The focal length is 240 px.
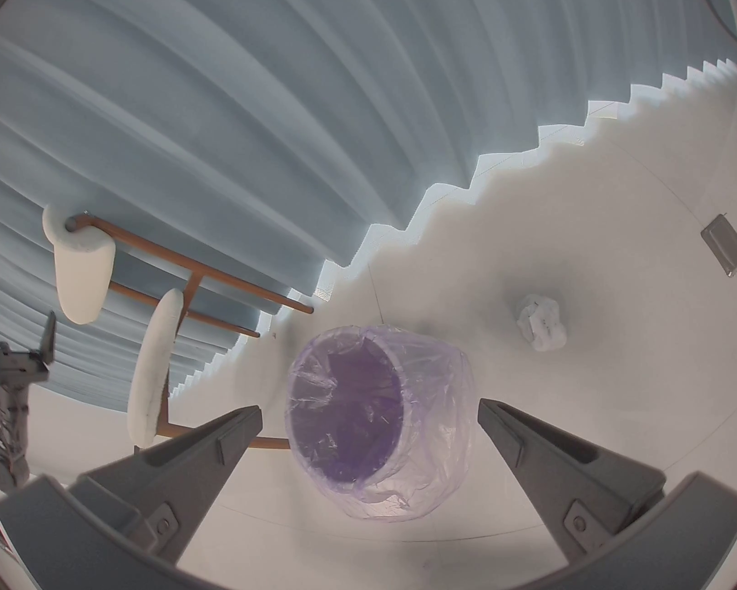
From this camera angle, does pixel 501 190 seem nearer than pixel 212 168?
No

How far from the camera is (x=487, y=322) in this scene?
43.4 cm

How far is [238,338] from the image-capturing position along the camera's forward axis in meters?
0.967

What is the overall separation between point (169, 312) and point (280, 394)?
0.475m

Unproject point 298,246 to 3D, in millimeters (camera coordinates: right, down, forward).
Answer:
(-215, -148, 697)

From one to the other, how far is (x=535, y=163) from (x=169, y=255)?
0.904 metres

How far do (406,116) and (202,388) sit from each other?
1567 millimetres

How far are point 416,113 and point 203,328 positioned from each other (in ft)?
3.380

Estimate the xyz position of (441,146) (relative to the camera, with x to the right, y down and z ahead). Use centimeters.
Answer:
(17.1, -34.7, 48.2)

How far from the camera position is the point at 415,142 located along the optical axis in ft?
1.650

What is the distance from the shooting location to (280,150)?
45.3cm

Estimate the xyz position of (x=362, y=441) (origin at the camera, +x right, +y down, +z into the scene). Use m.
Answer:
(-0.010, 0.234, 0.342)

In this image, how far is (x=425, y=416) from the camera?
252mm

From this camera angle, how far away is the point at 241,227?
1.848 ft

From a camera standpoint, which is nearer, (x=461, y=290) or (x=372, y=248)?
(x=461, y=290)

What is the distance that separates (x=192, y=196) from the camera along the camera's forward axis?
456mm

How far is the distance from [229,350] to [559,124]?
1.542m

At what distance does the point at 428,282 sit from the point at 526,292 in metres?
0.223

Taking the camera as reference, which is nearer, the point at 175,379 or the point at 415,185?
the point at 415,185

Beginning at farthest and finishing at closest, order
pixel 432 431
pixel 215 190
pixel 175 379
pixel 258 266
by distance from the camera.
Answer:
pixel 175 379 > pixel 258 266 > pixel 215 190 > pixel 432 431

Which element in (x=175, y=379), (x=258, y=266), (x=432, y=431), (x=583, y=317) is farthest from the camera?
(x=175, y=379)

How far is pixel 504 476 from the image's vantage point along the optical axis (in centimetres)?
31.0

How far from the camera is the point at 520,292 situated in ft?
1.352
